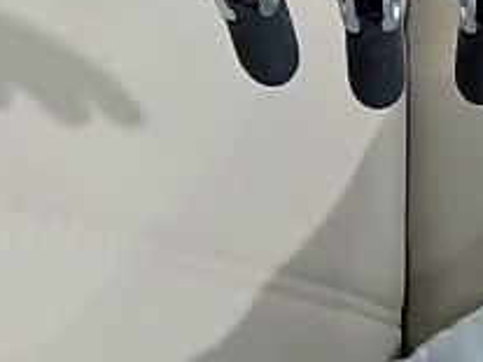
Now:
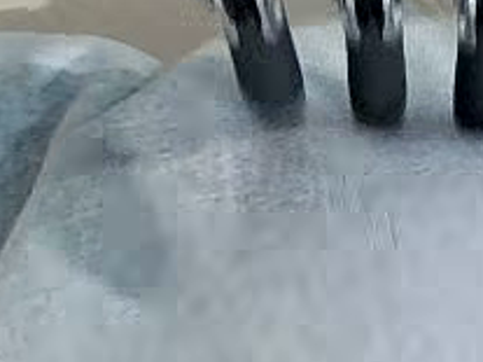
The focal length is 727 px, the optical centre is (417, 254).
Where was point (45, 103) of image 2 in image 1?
out of view
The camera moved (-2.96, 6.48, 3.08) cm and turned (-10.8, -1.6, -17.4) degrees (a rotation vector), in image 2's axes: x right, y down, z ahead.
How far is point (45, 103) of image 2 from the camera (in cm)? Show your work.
Match in image 1: out of view, so can't triangulate
Estimated depth ≈ 14.8 cm
